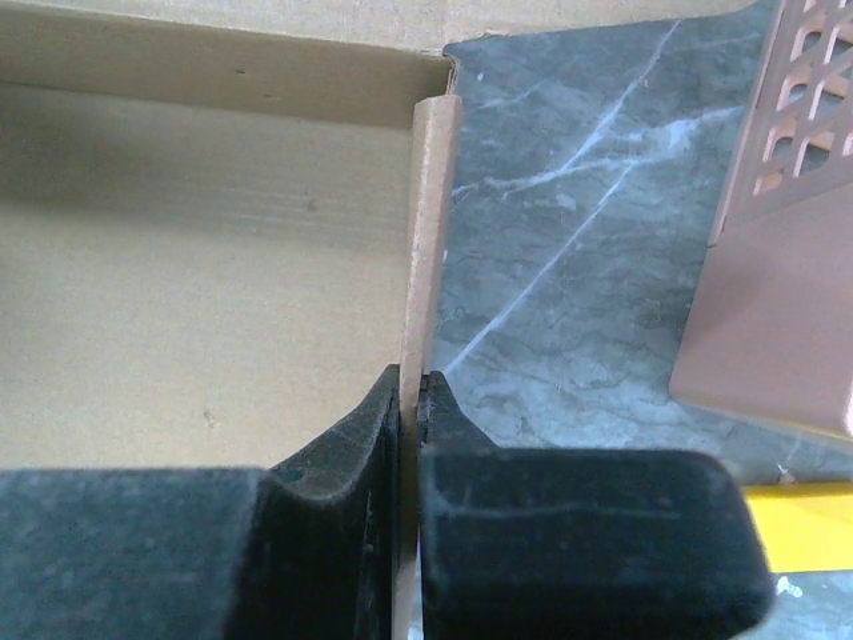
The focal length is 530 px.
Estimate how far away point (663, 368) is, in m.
0.21
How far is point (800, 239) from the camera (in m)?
0.16
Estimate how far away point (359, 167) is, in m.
0.19
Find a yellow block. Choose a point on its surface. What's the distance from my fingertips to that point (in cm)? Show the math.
Where the fingertips would meet: at (425, 375), depth: about 14.9 cm
Yellow block: at (804, 520), depth: about 19.3 cm
Ahead = object depth - fingertip depth = 19.3 - 14.9 = 4.4 cm
Right of the fingertips: about 14.0 cm
Down from the fingertips: about 5.9 cm
Distance = sqrt(ahead^2 + right^2 + down^2) = sqrt(4.4^2 + 14.0^2 + 5.9^2) = 15.8 cm
